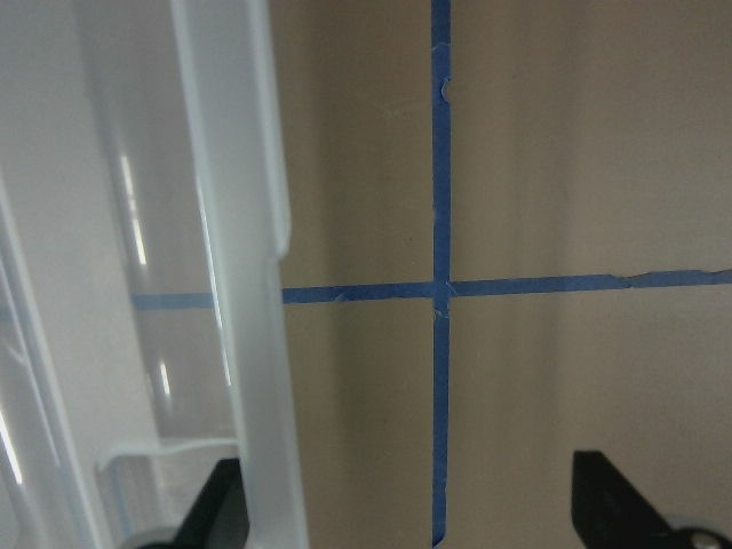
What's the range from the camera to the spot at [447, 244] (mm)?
312 mm
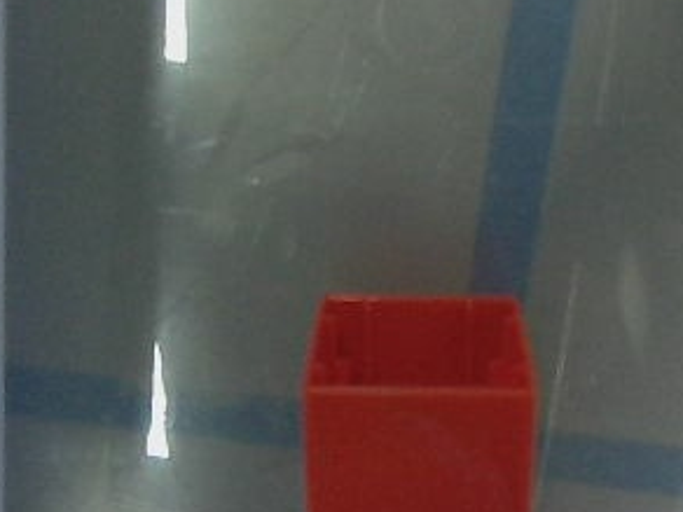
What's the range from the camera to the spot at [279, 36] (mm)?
165 mm
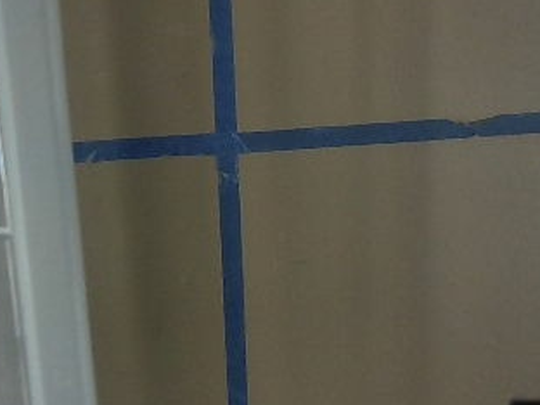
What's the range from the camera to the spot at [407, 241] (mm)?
394 mm
